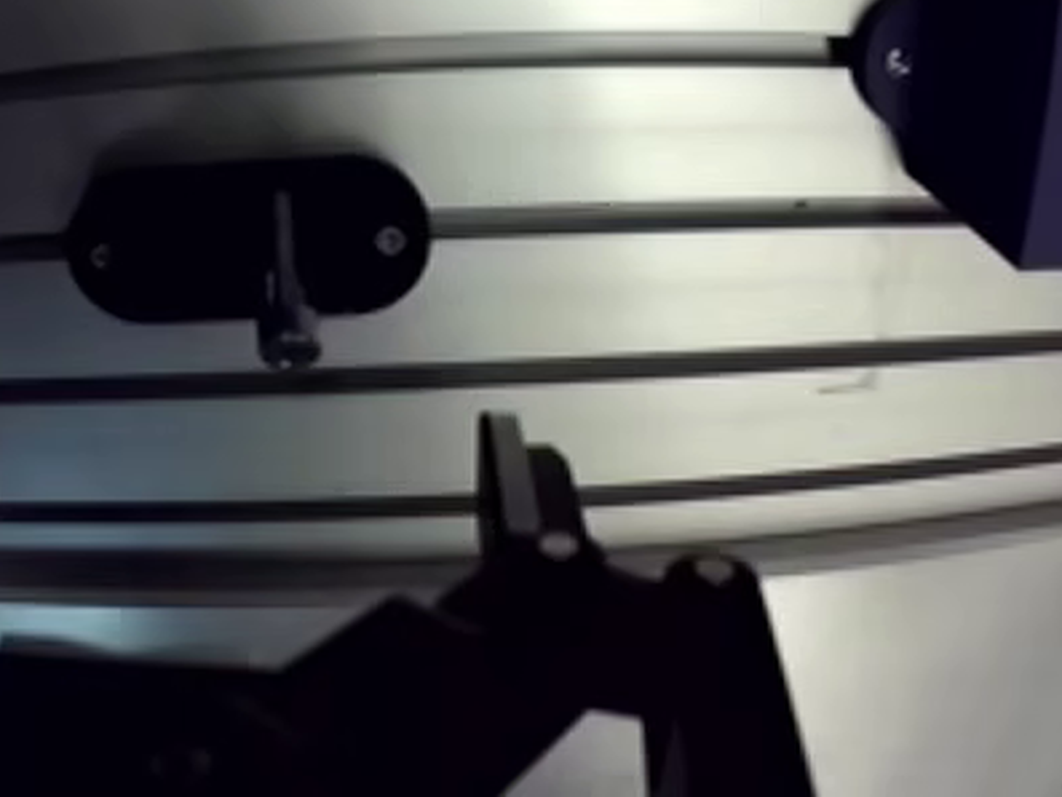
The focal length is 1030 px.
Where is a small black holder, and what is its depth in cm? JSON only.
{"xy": [279, 244], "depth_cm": 26.2}
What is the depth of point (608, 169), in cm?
28.4
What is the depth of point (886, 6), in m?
0.254
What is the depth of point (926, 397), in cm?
32.1
